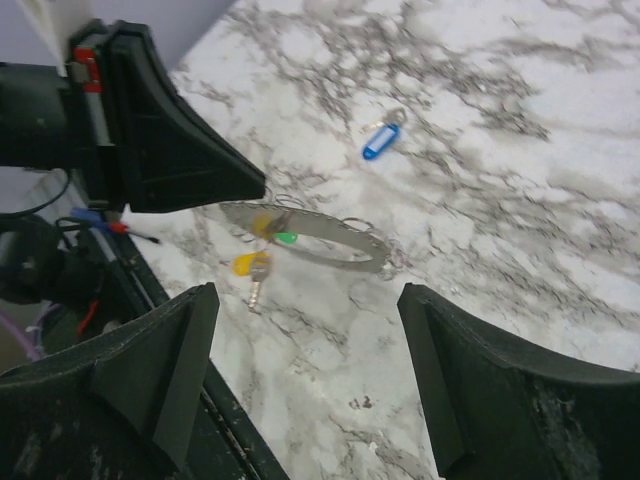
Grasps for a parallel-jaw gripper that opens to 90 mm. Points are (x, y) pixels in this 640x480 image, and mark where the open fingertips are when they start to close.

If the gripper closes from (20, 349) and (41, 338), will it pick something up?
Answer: Yes

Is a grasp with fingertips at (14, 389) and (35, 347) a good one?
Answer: No

